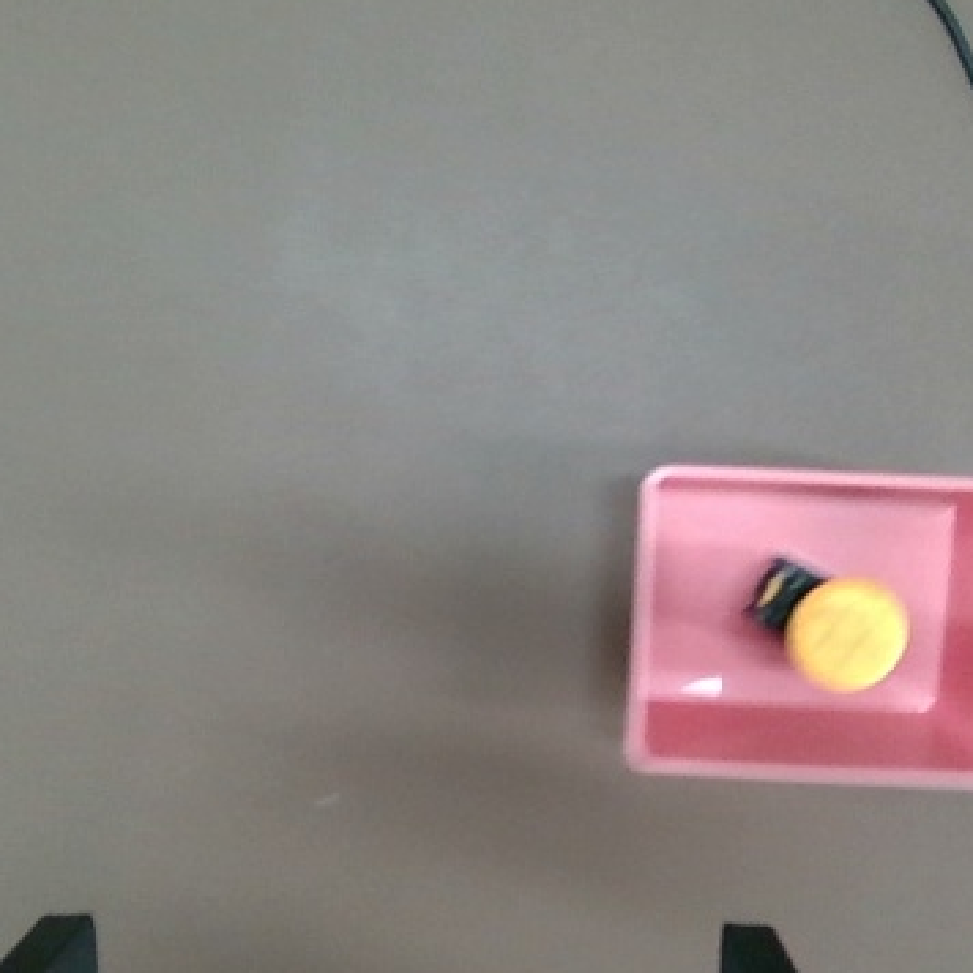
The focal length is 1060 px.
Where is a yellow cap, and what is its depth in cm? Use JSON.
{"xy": [848, 629], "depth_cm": 35.6}
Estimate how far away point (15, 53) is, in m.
0.424
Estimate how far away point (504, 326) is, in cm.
43.1
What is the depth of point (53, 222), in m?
0.431
